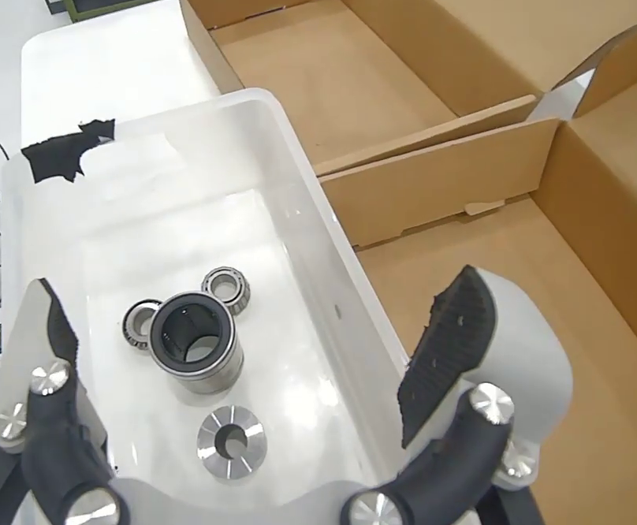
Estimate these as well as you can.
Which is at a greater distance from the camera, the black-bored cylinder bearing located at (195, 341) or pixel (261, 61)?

pixel (261, 61)

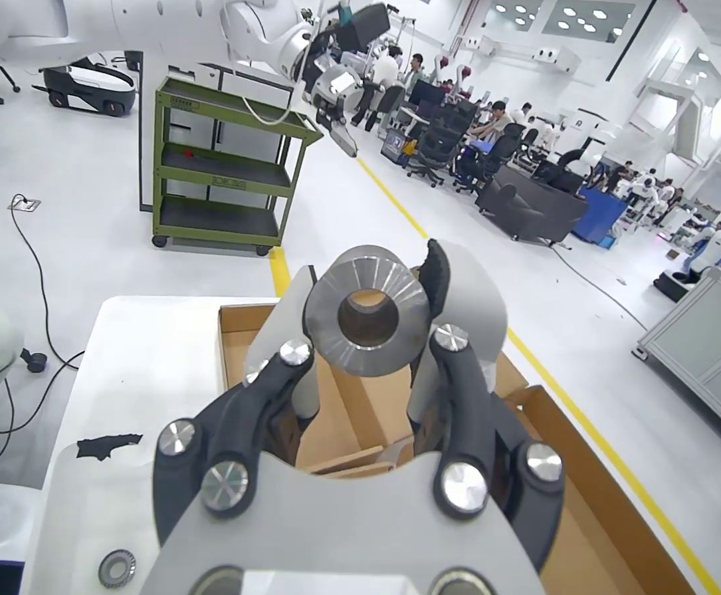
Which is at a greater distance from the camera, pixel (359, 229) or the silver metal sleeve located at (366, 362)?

pixel (359, 229)

